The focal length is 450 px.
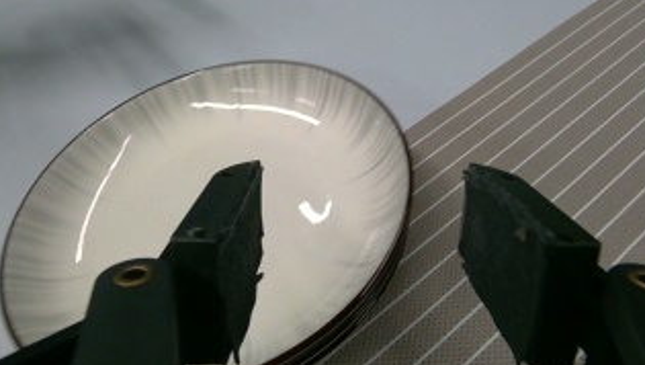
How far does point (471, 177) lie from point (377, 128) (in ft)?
0.382

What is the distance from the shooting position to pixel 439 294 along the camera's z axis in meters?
0.202

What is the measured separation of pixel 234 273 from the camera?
80 mm

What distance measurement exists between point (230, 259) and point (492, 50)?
0.288 metres

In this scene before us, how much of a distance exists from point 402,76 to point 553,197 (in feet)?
0.420

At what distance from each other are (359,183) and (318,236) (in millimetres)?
32

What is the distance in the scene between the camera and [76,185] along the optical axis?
0.231 meters

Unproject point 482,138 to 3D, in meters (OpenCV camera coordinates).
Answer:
(0.092, -0.026, 0.257)

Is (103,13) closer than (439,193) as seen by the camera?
No

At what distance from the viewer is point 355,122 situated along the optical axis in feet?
0.757

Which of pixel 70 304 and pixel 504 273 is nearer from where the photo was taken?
pixel 504 273

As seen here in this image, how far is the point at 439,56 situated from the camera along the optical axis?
0.312 meters

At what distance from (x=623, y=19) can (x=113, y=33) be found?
16.27 inches

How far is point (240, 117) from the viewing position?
0.264m

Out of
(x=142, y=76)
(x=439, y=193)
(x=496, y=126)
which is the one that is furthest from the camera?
(x=142, y=76)

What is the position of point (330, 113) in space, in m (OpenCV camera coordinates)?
(0.004, -0.038, 0.243)

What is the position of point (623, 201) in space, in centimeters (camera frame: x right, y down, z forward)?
(14.7, 0.9, 21.8)

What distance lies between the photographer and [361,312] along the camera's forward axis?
0.529 ft

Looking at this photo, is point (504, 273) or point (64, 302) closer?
point (504, 273)

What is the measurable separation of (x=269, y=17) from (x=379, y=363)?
0.298 metres

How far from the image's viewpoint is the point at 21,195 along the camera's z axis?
0.280 meters

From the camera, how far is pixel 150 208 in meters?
0.240

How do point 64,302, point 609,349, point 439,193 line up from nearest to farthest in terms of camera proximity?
point 609,349, point 64,302, point 439,193
